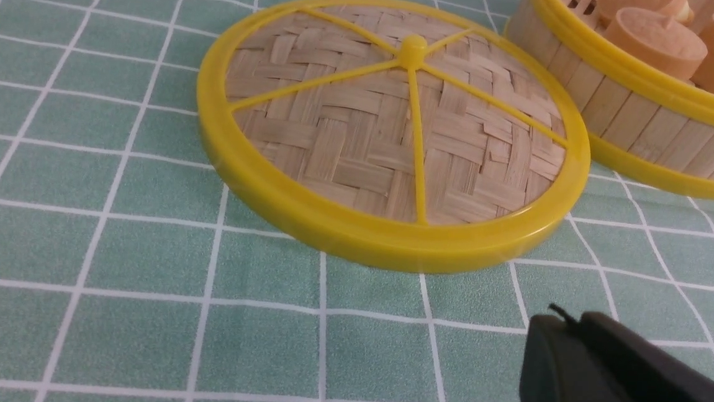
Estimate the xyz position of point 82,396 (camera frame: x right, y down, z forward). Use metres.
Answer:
(-0.090, 0.064, 0.182)

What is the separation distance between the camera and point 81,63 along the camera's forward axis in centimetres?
29.9

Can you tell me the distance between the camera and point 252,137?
0.860 ft

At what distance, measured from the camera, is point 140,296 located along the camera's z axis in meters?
0.21

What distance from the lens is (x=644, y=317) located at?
27.4 cm

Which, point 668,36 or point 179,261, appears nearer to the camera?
point 179,261

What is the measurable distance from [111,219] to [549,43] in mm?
277

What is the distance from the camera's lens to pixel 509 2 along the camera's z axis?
49.4 centimetres

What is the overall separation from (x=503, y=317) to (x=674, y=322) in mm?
94

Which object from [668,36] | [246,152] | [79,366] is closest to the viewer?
[79,366]

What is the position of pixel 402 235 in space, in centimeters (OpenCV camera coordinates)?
(2.0, 1.5, 24.3)

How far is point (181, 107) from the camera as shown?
29.4 centimetres

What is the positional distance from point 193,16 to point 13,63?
11.1 centimetres

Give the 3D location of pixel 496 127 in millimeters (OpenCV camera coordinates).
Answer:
(72, -38, 291)

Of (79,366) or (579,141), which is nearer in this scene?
(79,366)

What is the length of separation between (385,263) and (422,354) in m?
0.04

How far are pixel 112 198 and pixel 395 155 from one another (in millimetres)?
127

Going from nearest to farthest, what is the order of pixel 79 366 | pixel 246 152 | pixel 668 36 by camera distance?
pixel 79 366 < pixel 246 152 < pixel 668 36

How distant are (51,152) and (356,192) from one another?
137mm

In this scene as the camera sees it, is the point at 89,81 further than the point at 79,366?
Yes

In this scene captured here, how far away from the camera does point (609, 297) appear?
0.28 meters

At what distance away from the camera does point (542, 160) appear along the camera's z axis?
293 mm

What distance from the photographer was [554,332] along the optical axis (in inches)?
4.11
